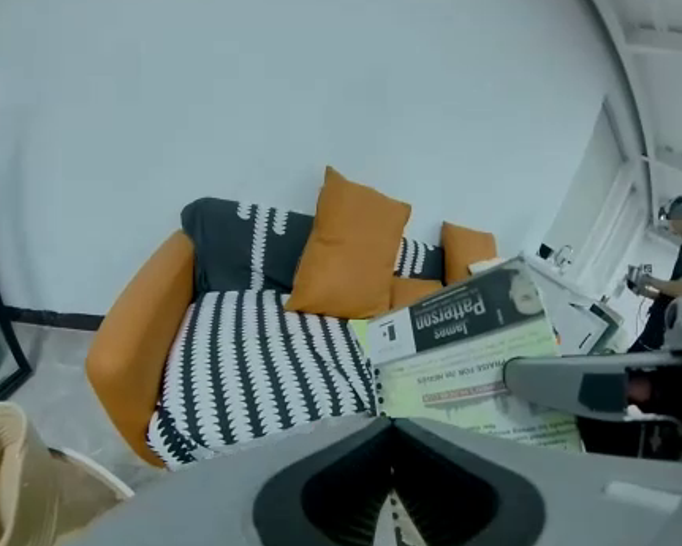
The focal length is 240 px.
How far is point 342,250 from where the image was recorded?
811 mm

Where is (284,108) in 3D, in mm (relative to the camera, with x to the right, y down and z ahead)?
(-213, -568, 769)

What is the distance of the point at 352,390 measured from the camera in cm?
57.5

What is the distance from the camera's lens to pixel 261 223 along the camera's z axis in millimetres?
870

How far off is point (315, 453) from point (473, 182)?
1361mm

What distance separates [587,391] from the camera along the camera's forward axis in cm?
6.5

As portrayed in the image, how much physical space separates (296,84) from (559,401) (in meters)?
1.014

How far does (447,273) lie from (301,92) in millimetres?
1000

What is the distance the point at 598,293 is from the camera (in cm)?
261.4

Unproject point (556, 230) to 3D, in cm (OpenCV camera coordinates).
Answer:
(215.1, -50.8, 183.7)

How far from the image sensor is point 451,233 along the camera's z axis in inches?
44.13

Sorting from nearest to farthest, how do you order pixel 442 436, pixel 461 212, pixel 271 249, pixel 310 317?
pixel 442 436 < pixel 310 317 < pixel 271 249 < pixel 461 212

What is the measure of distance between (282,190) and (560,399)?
95.6 centimetres

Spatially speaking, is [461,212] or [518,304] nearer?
[518,304]

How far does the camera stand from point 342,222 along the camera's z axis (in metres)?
0.816

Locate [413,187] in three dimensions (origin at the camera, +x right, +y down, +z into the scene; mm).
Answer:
(317, -395, 1031)

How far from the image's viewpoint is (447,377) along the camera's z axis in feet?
0.494

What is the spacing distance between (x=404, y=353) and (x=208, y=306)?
2.447ft

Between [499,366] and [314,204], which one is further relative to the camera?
[314,204]

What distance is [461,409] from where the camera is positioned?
134 mm

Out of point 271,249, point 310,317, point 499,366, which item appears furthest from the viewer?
point 271,249

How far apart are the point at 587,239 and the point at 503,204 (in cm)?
237.6

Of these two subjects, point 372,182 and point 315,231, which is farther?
point 372,182
